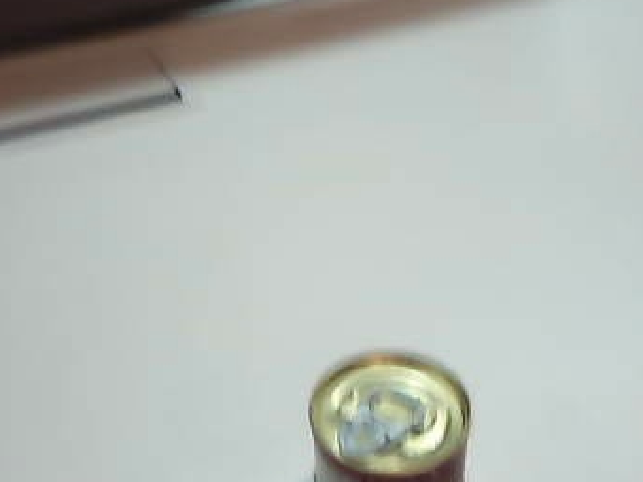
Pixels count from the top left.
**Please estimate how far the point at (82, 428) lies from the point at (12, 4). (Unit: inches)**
16.4 in

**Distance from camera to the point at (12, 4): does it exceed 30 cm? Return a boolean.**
true

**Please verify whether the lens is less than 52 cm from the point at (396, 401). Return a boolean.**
true

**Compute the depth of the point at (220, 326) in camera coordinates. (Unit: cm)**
42.9 cm

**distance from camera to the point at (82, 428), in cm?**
37.8 cm

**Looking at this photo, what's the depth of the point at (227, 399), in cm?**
38.9 cm

